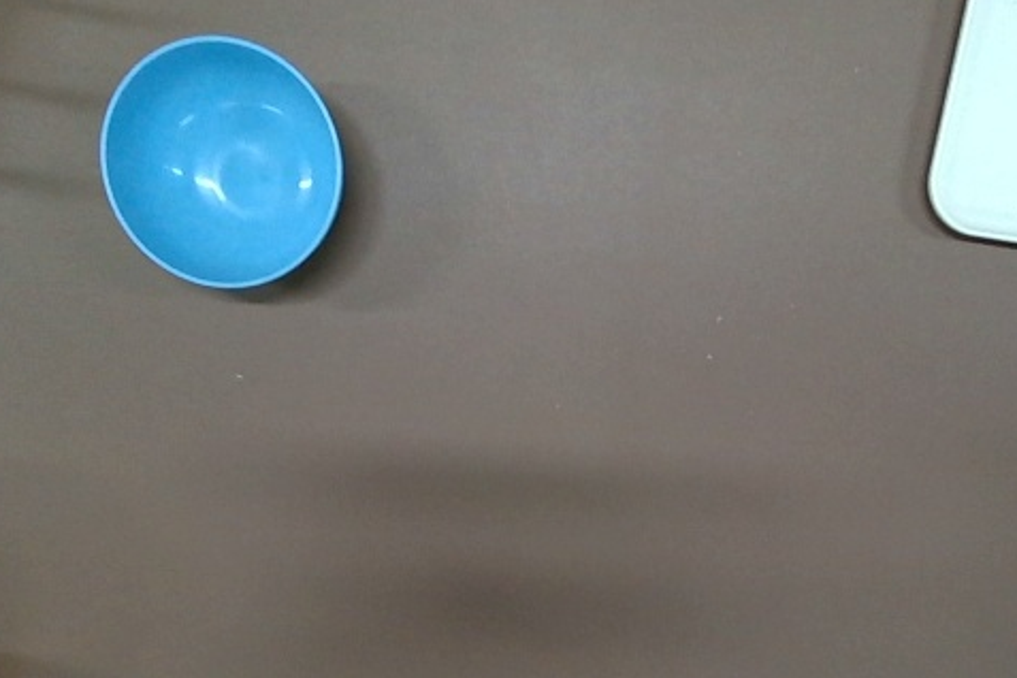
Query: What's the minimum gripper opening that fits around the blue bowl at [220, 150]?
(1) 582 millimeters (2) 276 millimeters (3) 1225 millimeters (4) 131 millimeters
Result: 4
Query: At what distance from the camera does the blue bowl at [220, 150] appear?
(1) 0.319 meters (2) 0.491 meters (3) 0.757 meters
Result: 2
